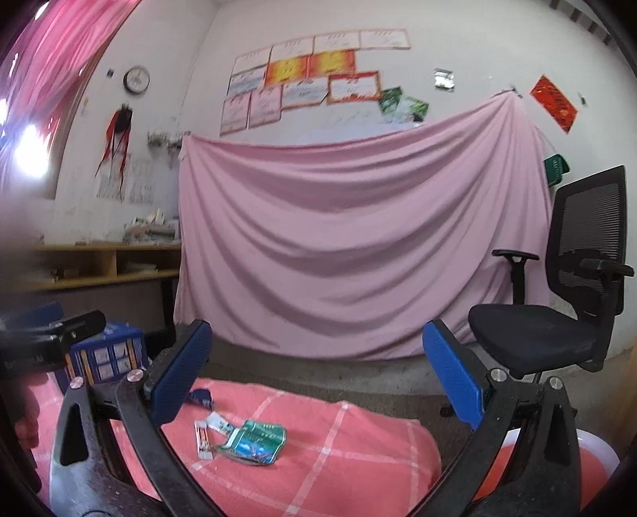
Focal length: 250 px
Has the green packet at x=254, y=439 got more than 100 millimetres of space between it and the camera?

yes

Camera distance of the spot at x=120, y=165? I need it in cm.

98.0 centimetres

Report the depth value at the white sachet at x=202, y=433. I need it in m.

0.209 metres

